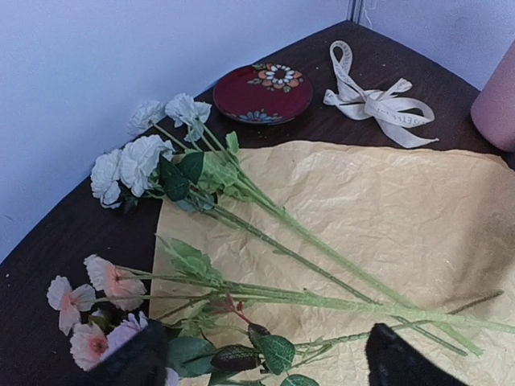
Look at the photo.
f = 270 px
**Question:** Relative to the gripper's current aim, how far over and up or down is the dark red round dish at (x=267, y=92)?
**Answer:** left by 0.0 inches / up by 3.0 inches

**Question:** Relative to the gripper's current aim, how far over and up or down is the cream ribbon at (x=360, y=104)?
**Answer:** right by 5.5 inches / up by 2.6 inches

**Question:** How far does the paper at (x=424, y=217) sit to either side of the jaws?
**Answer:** right by 7.7 inches

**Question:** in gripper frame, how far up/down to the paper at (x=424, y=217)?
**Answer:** down by 2.1 inches

